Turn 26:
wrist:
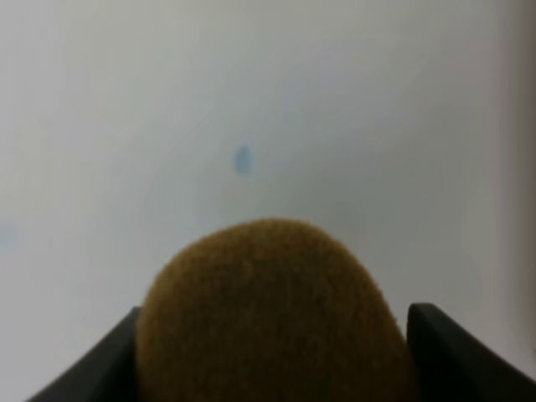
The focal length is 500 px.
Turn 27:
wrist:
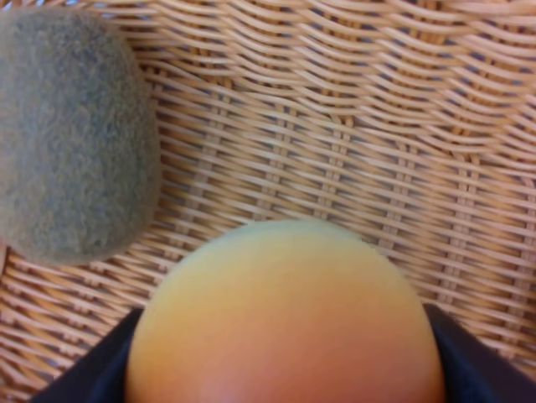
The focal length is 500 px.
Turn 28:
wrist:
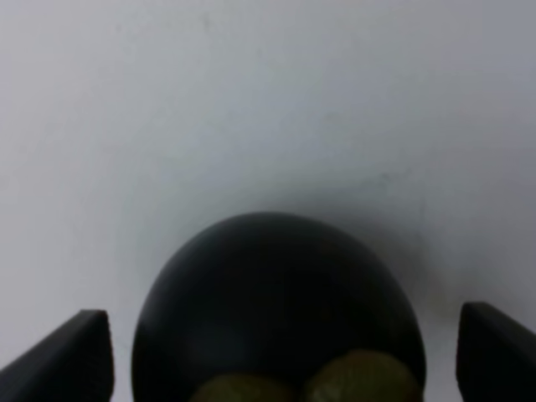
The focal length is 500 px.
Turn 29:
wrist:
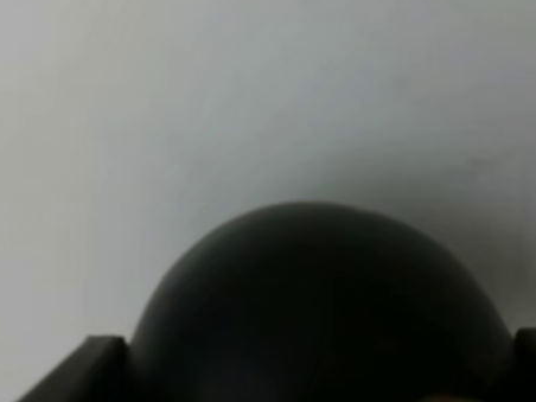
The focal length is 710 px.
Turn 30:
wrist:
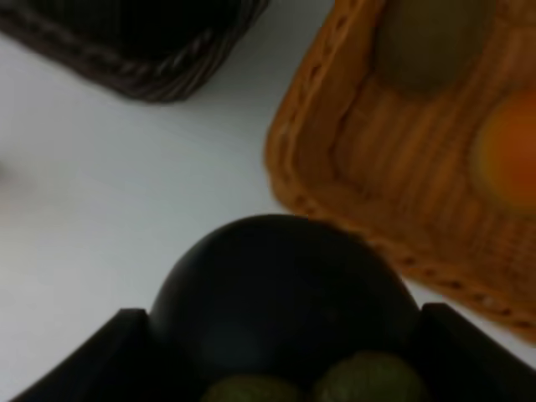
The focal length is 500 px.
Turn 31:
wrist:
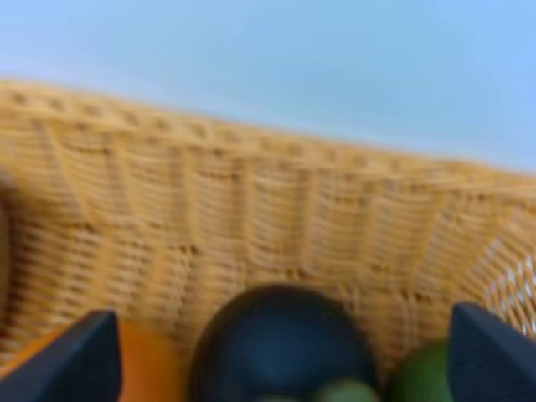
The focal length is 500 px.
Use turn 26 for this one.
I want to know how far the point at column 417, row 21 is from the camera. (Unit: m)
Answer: 0.156 meters.
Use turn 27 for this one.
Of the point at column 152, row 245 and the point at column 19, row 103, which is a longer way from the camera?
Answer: The point at column 152, row 245.
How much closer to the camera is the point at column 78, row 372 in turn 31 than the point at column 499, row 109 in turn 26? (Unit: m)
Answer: 0.070 meters.
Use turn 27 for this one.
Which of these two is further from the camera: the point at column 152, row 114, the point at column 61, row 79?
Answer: The point at column 152, row 114.
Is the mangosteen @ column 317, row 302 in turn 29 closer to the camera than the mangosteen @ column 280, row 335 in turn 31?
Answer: Yes.
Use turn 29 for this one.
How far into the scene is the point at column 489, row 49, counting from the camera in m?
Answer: 0.129 meters.
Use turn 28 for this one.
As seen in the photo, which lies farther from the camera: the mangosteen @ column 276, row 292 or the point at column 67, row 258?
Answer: The point at column 67, row 258.
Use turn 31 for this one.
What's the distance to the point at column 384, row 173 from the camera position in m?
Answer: 0.182 meters.
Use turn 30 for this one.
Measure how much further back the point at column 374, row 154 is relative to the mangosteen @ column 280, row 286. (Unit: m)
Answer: 0.203 meters.
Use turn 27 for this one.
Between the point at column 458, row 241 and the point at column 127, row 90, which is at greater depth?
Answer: The point at column 458, row 241.
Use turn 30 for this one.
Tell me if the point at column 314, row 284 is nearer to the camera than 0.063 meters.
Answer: No.
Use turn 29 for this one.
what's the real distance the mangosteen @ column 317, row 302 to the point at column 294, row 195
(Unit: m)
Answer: 0.049 meters.
